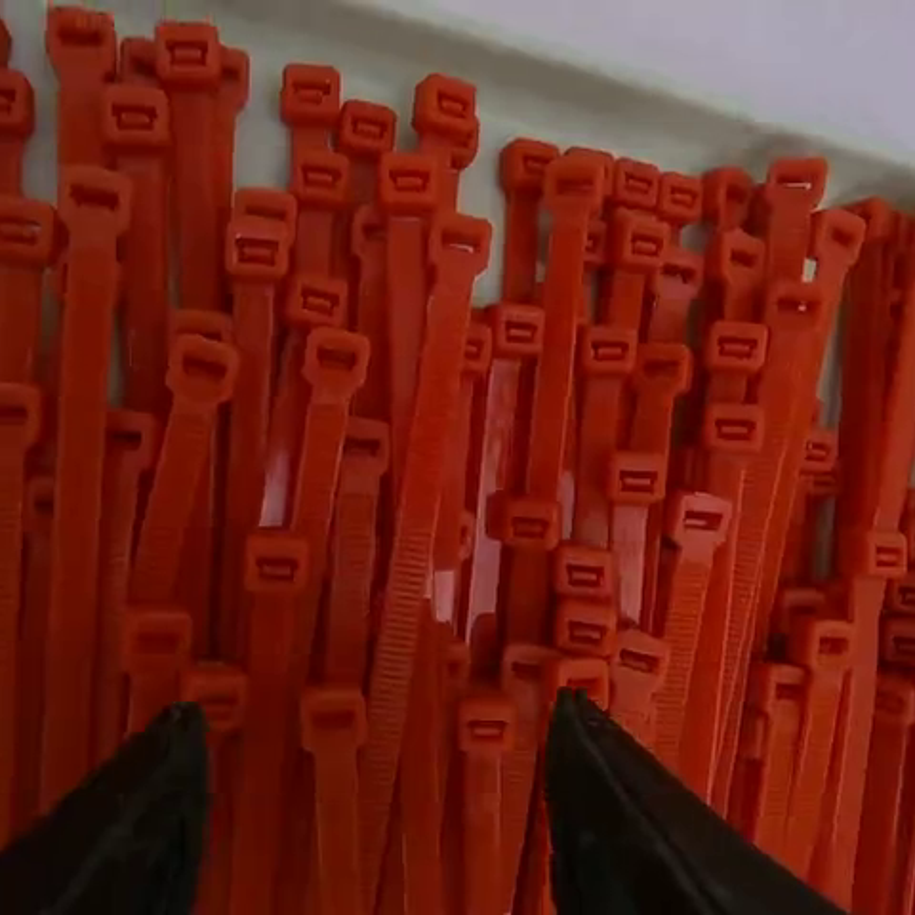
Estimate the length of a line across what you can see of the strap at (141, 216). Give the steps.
Actual span ≈ 4.5 cm
Edges: (135, 87), (152, 411)
Span in pixels = √((152 − 135)² + (411 − 87)²) = 324 px
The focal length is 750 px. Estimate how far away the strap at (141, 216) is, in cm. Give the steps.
Distance = focal length × actual span / span in pixels = 750 × 4.5 / 324 = 10.4 cm
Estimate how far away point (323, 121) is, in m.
0.116
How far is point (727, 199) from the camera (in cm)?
13.6
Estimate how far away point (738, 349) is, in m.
0.124
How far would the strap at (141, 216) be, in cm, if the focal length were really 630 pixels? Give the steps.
Distance = focal length × actual span / span in pixels = 630 × 4.5 / 324 = 8.8 cm
